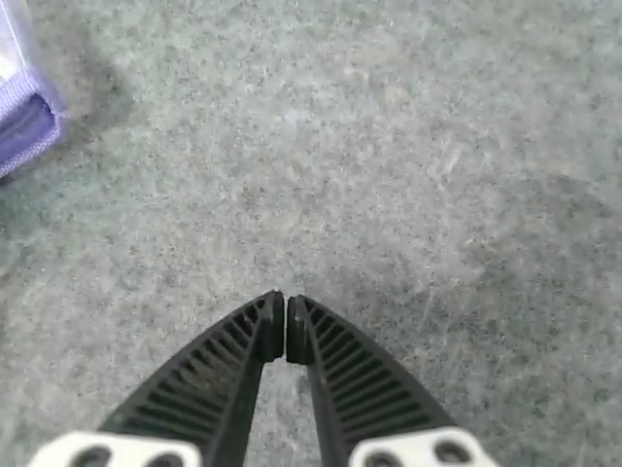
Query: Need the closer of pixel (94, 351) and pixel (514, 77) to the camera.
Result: pixel (94, 351)
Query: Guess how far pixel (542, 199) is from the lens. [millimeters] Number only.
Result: 168
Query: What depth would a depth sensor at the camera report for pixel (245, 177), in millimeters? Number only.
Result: 179
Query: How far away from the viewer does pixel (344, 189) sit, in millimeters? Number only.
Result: 175
